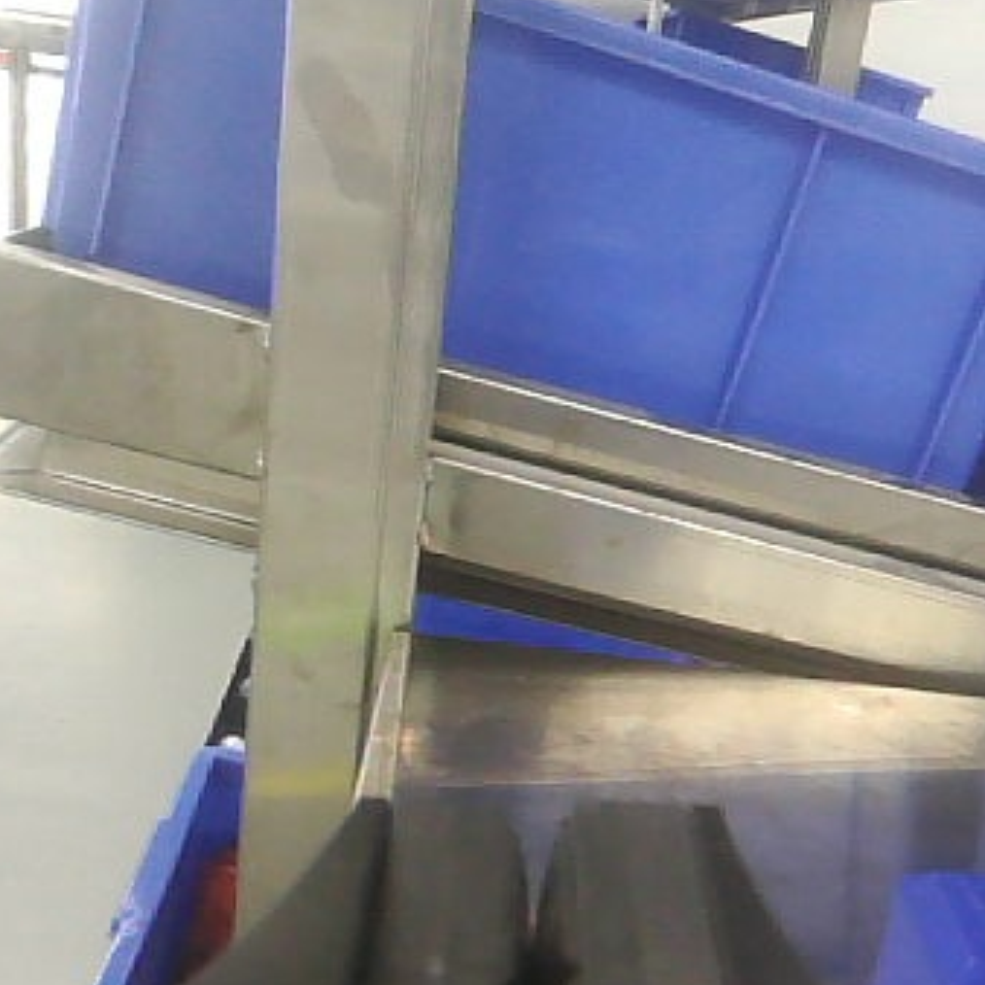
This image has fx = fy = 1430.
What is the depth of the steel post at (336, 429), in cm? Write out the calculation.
Real span ≈ 6.1 cm
Opposite edges: (268, 424), (430, 436)
Span in pixels = √((430 - 268)² + (436 - 424)²) = 162 px
Distance = focal length × real span / span in pixels = 1430 × 6.1 / 162 = 53.8 cm
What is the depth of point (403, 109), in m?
0.51
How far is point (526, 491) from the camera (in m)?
0.58
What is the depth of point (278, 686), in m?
0.57
